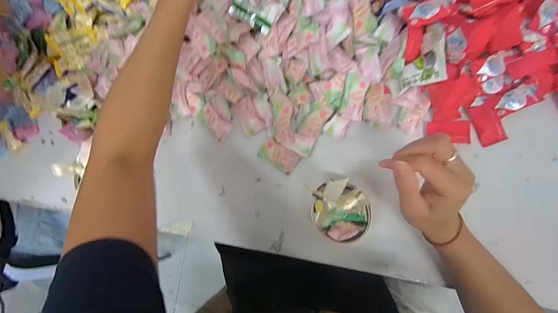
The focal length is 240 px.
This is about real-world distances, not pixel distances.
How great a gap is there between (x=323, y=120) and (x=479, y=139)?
22.7cm

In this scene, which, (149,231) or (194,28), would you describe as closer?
(149,231)

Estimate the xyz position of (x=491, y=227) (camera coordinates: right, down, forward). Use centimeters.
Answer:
(29.8, 10.0, 33.8)

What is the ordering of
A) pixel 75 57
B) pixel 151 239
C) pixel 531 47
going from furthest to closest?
pixel 75 57
pixel 531 47
pixel 151 239

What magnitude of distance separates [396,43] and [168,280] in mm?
1339

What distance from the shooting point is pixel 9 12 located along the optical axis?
479 millimetres

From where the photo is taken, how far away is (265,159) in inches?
15.72

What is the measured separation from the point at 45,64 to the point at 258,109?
496 mm

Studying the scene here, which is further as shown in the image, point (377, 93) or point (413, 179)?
point (377, 93)

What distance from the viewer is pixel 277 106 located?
0.39 metres

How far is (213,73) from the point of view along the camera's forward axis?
402 mm

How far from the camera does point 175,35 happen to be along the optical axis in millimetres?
311

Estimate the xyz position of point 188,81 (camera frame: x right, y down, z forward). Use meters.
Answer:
(-0.158, -0.130, 0.418)

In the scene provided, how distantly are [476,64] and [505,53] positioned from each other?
0.03 m

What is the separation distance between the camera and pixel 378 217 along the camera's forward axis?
35.9 cm

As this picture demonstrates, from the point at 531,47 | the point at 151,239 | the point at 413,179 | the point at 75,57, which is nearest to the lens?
the point at 413,179

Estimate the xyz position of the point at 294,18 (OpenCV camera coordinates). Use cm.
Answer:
(2.5, -21.8, 38.0)

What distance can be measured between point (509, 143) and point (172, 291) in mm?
1396

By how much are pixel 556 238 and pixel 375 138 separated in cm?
26.5

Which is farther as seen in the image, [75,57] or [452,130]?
[75,57]

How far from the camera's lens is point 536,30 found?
0.32 m

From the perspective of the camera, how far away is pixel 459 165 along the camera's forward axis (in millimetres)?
237

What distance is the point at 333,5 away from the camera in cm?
35.7
